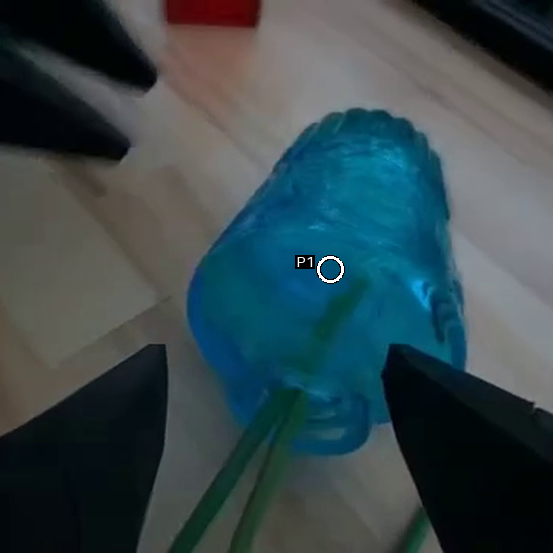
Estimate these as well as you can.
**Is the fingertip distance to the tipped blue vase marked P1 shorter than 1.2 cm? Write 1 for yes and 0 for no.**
0

